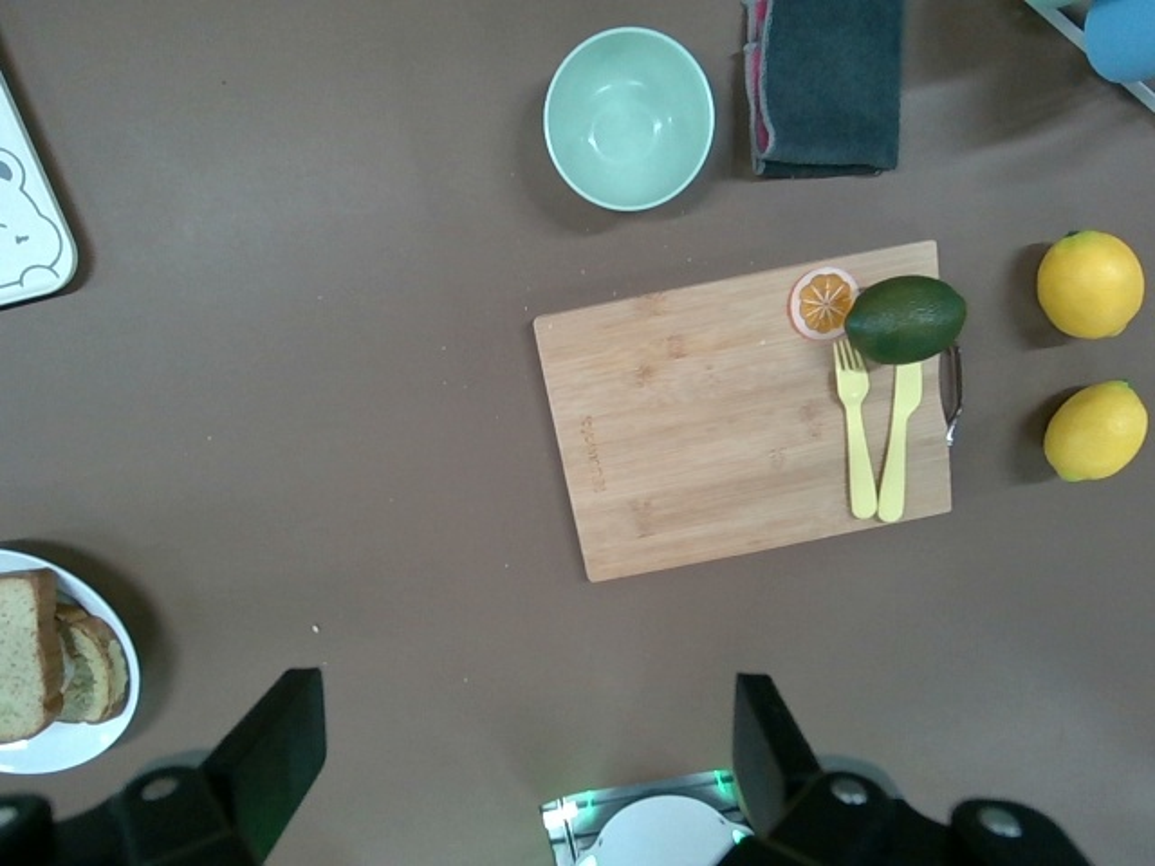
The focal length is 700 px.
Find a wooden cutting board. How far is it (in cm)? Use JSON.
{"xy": [695, 410], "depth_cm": 58.7}
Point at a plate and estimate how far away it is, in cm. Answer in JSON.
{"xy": [62, 747], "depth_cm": 64.7}
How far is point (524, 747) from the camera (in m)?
0.68
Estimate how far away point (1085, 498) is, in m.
0.63
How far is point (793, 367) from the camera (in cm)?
57.9
